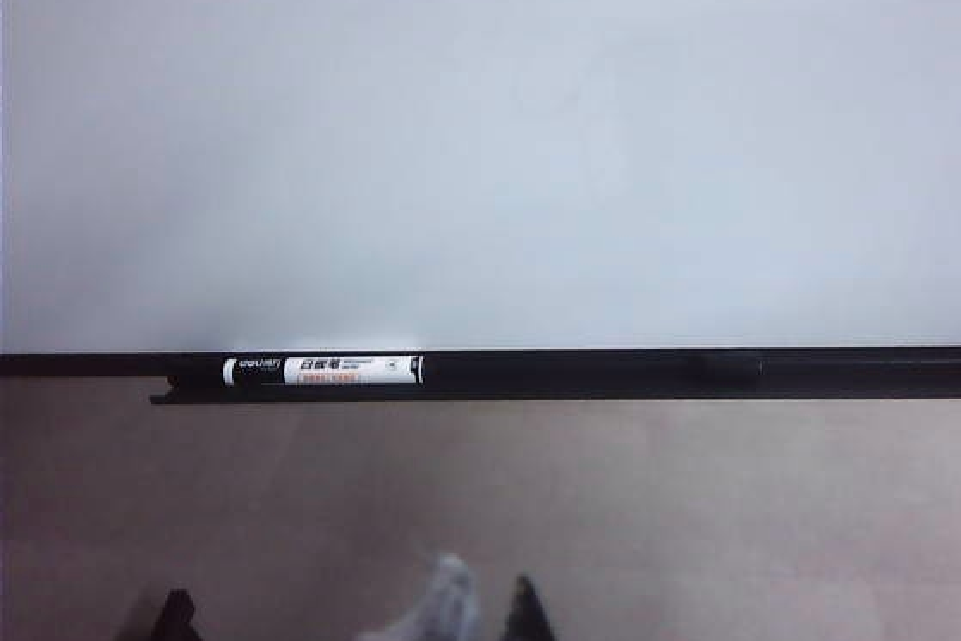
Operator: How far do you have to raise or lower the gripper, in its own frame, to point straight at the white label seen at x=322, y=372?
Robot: 163 millimeters down
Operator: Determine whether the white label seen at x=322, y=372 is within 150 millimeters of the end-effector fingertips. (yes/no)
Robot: no
